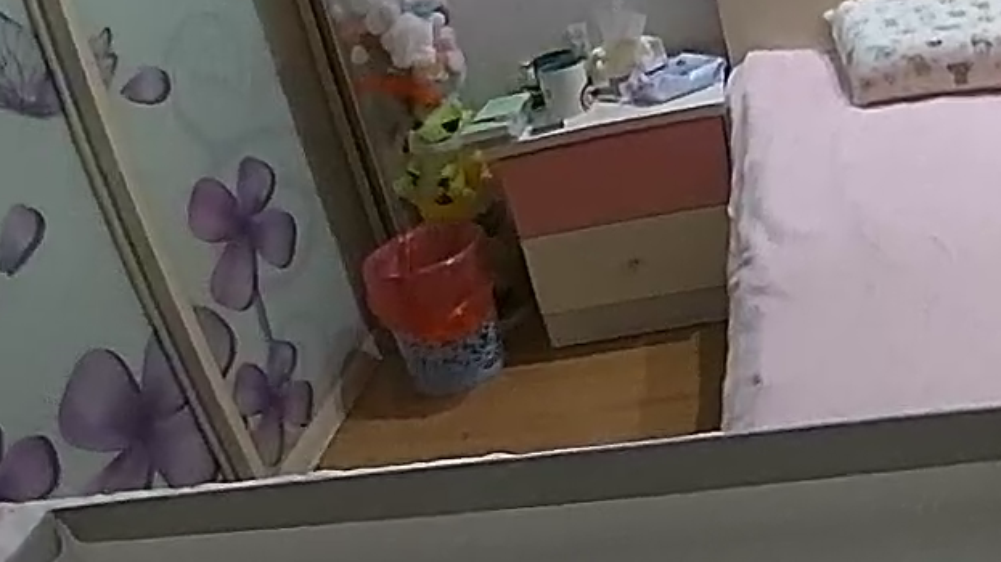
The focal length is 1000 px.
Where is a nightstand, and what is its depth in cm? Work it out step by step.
Position in the image: (619, 198)
Edge pixels: (602, 105), (639, 330)
Apparent size = √((639 - 602)² + (330 - 105)²) = 228 px
Physical size ≈ 45.6 cm
Distance = focal length × physical size / apparent size = 1000 × 45.6 / 228 = 200.0 cm
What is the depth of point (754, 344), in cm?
100.4
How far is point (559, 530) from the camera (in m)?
0.262
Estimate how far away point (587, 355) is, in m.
2.008
